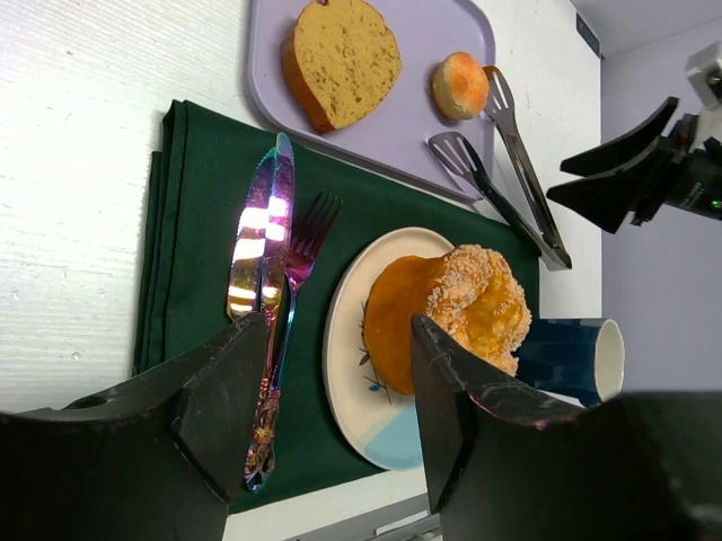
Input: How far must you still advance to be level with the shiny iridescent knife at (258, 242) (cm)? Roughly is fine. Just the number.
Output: 12
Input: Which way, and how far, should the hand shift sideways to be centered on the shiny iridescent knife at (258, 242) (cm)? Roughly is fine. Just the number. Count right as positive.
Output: -6
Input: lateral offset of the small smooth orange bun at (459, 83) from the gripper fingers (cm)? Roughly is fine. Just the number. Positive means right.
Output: +11
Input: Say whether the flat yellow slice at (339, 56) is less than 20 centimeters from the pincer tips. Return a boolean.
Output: False
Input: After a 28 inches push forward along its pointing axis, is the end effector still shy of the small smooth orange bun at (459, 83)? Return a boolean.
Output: False
